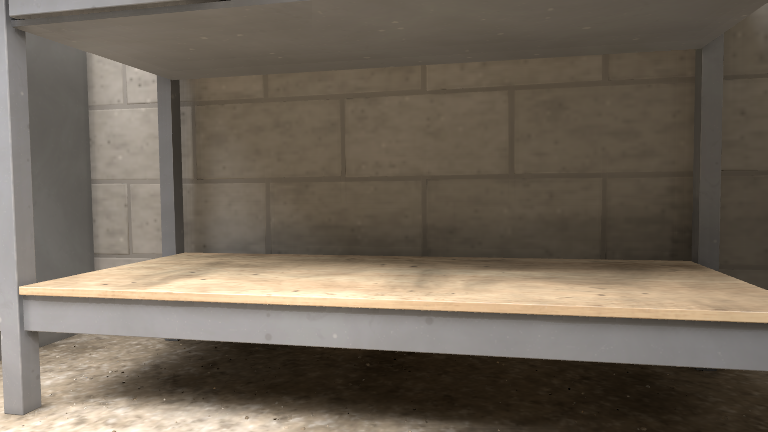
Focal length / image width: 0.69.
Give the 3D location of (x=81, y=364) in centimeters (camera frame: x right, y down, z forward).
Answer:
(-74.0, 36.3, 130.5)

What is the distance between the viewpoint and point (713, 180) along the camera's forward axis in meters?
1.190

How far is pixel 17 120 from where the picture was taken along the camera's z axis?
3.264 feet

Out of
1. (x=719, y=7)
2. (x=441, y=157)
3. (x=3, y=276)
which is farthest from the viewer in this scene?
(x=441, y=157)

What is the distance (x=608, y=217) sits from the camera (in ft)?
4.361

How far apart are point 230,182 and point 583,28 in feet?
3.311

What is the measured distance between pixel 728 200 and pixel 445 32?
803 mm

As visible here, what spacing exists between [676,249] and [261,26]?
1080mm

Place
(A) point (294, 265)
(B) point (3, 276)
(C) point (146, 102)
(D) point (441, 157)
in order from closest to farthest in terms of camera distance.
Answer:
(B) point (3, 276)
(A) point (294, 265)
(D) point (441, 157)
(C) point (146, 102)

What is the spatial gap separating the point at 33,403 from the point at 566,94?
1.348 metres

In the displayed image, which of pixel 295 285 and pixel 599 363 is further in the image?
pixel 599 363

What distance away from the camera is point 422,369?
4.081 feet

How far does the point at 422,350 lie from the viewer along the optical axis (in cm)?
84.8

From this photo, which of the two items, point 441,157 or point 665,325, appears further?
point 441,157

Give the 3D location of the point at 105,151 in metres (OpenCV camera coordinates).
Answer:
(-0.846, -0.196, 1.622)

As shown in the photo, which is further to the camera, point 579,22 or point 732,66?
point 732,66

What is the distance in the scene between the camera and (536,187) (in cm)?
136.2

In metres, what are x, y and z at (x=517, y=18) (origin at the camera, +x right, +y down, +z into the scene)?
(0.240, -0.356, 0.962)

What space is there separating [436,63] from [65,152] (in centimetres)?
108.7

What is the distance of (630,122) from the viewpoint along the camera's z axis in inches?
51.49

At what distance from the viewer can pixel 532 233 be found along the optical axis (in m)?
1.369

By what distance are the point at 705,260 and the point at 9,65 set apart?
147.6 centimetres

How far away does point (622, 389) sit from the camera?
1.109 metres
